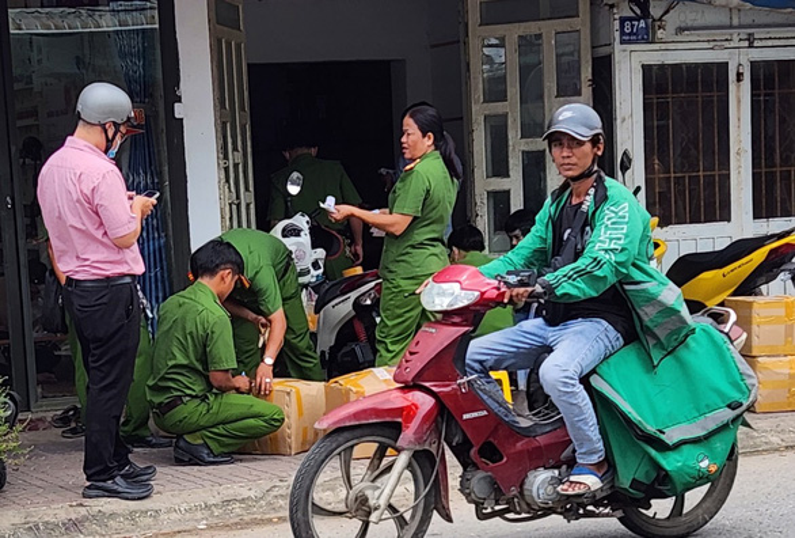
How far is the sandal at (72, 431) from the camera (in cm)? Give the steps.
Edge pixels: (61, 435), (84, 428)
Physical span ≈ 14.4 cm
Apparent span = √((84 - 61)² + (435 - 428)²) = 24 px
Focal length ≈ 1320 px
Depth = focal length · physical span / apparent span = 1320 · 14.4 / 24 = 792.0 cm
